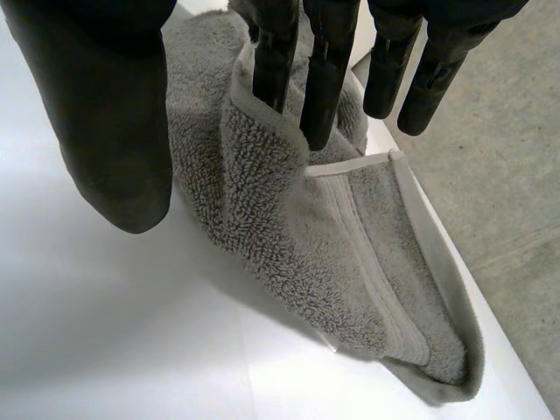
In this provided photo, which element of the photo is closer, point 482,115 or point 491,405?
point 491,405

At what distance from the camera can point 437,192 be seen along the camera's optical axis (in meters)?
0.667

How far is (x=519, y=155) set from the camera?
0.584 meters

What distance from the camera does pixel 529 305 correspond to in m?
0.525

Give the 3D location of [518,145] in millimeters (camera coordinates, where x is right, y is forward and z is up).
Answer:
(416, 588, 106)

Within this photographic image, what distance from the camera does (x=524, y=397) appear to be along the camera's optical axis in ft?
1.422

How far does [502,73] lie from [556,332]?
1.487 feet

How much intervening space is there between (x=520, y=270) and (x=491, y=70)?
37.9 cm

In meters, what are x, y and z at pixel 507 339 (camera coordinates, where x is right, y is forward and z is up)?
(0.352, 0.523, -0.203)

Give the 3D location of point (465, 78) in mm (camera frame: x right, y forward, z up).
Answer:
(378, 683, 258)

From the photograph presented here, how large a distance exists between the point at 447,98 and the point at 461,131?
85mm

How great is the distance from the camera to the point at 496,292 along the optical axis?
559mm

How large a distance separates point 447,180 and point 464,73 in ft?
0.736

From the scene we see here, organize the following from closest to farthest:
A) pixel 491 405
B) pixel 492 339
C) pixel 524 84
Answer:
pixel 491 405
pixel 492 339
pixel 524 84

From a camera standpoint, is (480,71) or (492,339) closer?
(492,339)

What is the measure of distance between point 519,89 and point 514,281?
338 millimetres

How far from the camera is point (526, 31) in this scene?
0.625 meters

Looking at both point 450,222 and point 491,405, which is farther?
point 450,222

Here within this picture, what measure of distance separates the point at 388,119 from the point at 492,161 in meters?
0.246

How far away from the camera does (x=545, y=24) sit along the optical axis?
1.986ft

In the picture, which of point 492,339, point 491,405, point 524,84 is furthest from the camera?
point 524,84

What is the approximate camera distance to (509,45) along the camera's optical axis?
63.9 cm

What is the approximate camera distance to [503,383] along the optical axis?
0.408 metres
